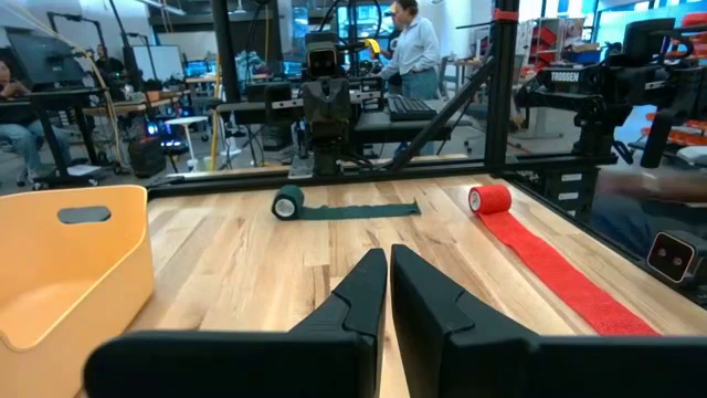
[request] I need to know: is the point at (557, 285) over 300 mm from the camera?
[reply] yep
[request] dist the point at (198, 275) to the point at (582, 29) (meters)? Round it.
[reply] 5.58
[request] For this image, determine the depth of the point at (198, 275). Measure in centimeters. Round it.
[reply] 47
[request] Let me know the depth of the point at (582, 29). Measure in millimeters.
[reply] 4506
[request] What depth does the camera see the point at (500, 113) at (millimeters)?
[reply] 747
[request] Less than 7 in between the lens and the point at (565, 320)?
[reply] nope
